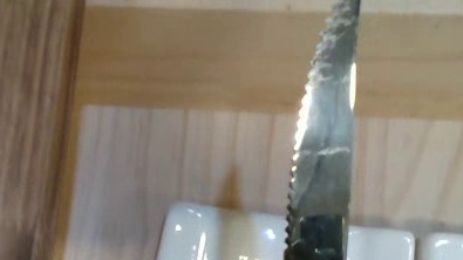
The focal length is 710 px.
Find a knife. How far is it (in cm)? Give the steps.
Position in the image: (322, 142)
Edge pixels: (289, 182), (350, 187)
Apparent size = √((350 - 289)² + (187 - 182)²) = 61 px
Actual size ≈ 1.4 cm
Distance = focal length · actual size / apparent size = 710 · 1.4 / 61 = 16.3 cm
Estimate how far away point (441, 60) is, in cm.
26.6
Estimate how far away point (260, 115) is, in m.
0.329
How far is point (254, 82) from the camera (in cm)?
29.9
